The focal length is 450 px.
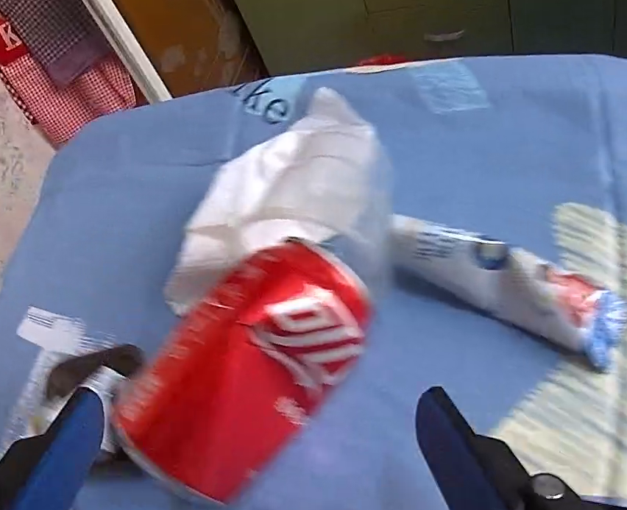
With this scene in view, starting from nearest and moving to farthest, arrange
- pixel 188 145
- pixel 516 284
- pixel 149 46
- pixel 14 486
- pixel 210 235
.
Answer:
pixel 14 486
pixel 516 284
pixel 210 235
pixel 188 145
pixel 149 46

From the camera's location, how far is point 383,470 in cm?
17.5

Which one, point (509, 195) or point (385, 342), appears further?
point (509, 195)

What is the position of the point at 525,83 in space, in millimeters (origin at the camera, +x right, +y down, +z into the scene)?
(144, -114, 266)

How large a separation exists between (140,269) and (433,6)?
131.6 centimetres

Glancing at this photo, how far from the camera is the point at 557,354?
0.181m

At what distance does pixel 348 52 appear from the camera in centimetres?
140.4

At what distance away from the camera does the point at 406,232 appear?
0.204 metres

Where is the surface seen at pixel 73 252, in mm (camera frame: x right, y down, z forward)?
(-191, -4, 329)

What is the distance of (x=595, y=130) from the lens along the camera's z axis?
235 mm

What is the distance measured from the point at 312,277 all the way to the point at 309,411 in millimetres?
63

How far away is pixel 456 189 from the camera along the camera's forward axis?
9.80 inches

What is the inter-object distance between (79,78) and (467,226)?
0.963m

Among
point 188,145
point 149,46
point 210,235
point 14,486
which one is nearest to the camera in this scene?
point 14,486

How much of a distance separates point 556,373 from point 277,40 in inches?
57.46

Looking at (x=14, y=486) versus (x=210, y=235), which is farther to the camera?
(x=210, y=235)

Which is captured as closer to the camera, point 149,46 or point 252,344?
point 252,344

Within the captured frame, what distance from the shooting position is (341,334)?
174mm

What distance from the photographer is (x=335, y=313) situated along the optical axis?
17.1cm

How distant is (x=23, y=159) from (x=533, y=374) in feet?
3.503

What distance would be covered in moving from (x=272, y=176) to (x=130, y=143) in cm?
18.2

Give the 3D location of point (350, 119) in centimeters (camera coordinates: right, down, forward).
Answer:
(2.6, -9.1, 29.6)

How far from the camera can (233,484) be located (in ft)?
0.546
